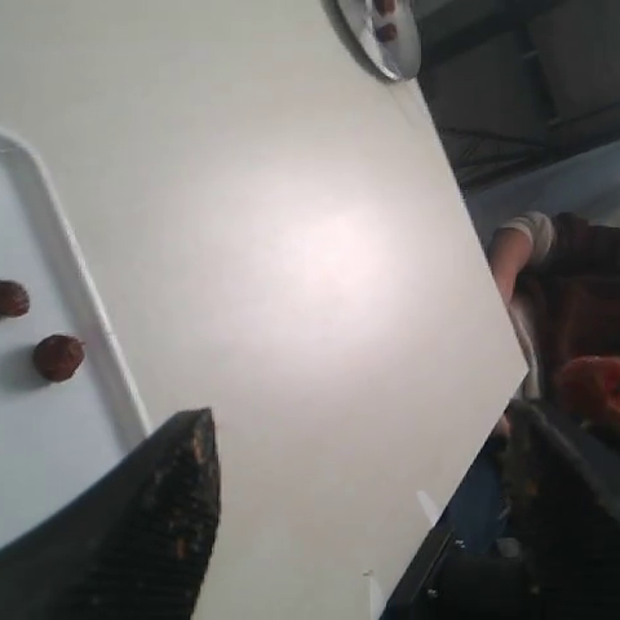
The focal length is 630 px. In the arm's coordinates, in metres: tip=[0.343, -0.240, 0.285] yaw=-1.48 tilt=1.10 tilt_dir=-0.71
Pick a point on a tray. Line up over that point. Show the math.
Tray: pixel (26, 442)
Going straight down, the gripper lands: left of the image
Error right in the image: about 0.097 m
Error up in the image: about 0.017 m
Image right, in the arm's axes = (cos(yaw), sin(yaw)) = (cos(-1.48), sin(-1.48)) = (0.091, -0.996)
Image up, in the arm's axes = (-sin(yaw), cos(yaw)) = (0.996, 0.091)
Move = error right * image right + error up * image up = 0.097 * (0.091, -0.996) + 0.017 * (0.996, 0.091) = (0.026, -0.095) m
Target = tip + move = (0.343, -0.240) + (0.026, -0.095) = (0.369, -0.335) m
Distance to move = sqrt(0.026^2 + (-0.095)^2) = 0.098 m
Already lined up (within 0.02 m)? 0.098 >= 0.02, so no
